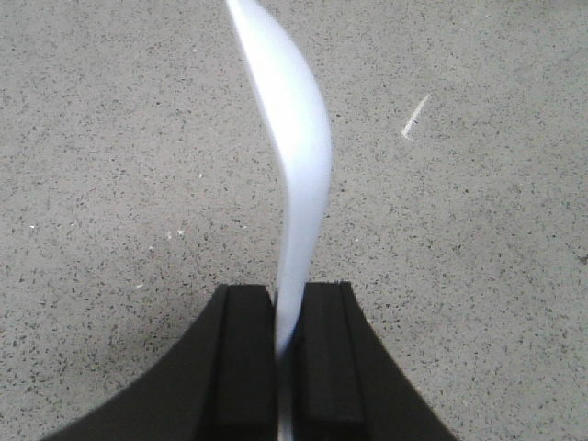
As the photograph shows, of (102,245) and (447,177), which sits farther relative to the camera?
(447,177)

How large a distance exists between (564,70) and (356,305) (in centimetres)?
43.4

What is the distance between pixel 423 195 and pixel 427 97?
9.5cm

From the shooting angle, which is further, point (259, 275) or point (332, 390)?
point (259, 275)

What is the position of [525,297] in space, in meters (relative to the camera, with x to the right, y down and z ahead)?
(0.176, 0.070, 0.335)

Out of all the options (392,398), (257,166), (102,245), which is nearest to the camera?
(392,398)

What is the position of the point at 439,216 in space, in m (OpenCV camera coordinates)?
(0.121, 0.012, 0.354)

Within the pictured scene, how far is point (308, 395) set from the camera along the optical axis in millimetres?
75

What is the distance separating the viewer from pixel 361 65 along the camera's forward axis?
404mm

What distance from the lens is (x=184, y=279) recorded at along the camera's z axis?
0.312m

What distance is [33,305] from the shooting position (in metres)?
0.296

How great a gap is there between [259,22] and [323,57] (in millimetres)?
320

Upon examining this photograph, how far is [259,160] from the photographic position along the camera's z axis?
0.355 metres

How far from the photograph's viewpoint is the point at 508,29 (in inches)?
17.31

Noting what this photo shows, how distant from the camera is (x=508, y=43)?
1.421 ft

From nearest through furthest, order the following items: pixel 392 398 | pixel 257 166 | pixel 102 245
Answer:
pixel 392 398 < pixel 102 245 < pixel 257 166

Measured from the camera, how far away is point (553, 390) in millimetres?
311

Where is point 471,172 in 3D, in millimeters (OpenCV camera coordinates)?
(153, -24, 372)

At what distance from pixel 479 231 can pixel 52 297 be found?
0.308 m

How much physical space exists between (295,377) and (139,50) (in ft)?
1.178

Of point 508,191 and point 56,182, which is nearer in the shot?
point 56,182

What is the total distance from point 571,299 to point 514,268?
45 millimetres

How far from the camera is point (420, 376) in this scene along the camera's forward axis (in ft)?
1.003
